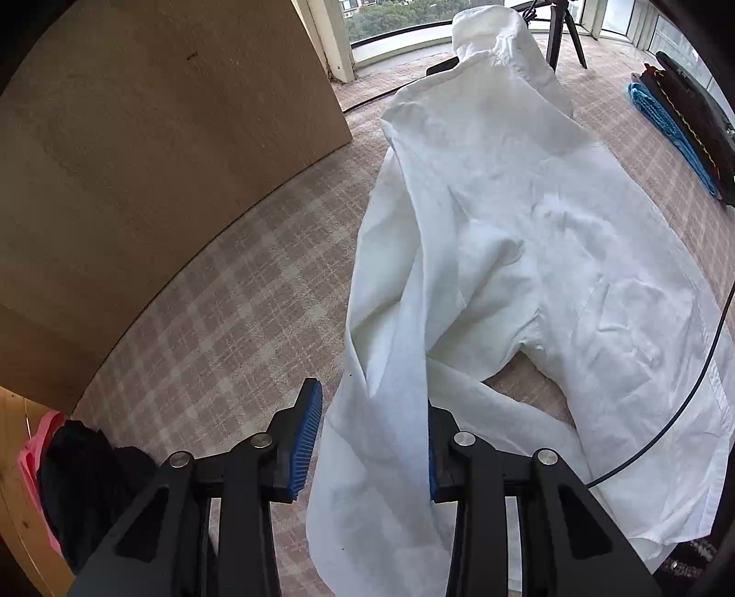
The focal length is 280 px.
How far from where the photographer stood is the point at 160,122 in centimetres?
12.5

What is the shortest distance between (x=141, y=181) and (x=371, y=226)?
0.592 ft

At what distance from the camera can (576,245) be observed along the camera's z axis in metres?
0.167

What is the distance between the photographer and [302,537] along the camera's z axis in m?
0.160

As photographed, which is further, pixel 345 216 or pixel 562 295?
pixel 345 216

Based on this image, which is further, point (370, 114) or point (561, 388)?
point (370, 114)

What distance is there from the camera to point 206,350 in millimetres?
211

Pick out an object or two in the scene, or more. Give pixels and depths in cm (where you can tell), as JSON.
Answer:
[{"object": "tall wooden board", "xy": [138, 152]}, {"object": "white shirt", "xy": [528, 239], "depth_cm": 17.7}]

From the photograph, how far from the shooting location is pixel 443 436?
0.266 feet

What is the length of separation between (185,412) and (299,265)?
0.538ft

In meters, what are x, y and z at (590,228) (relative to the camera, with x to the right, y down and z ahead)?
(0.177, -0.066, 0.162)

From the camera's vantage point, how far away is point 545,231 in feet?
0.580

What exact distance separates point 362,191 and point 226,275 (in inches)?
5.39

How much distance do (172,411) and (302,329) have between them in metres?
0.153

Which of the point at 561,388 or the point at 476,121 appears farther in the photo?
the point at 476,121

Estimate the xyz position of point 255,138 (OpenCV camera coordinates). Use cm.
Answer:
(-8.6, -13.8, 18.2)

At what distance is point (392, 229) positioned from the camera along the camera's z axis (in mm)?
167

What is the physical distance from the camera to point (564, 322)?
0.152 metres
